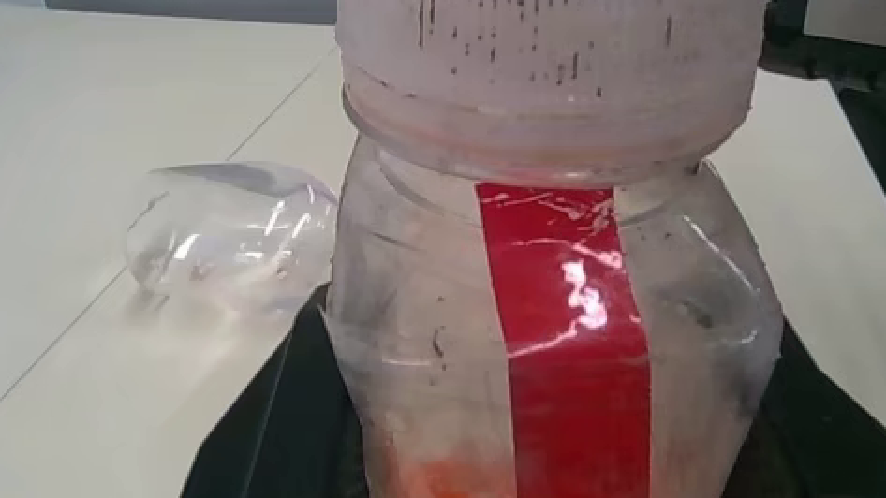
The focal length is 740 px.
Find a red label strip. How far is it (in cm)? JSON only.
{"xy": [559, 276], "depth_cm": 5.8}
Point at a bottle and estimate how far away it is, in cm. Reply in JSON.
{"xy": [555, 315], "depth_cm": 5.8}
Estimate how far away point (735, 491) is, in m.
0.07
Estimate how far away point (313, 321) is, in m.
0.07
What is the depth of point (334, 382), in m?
0.07
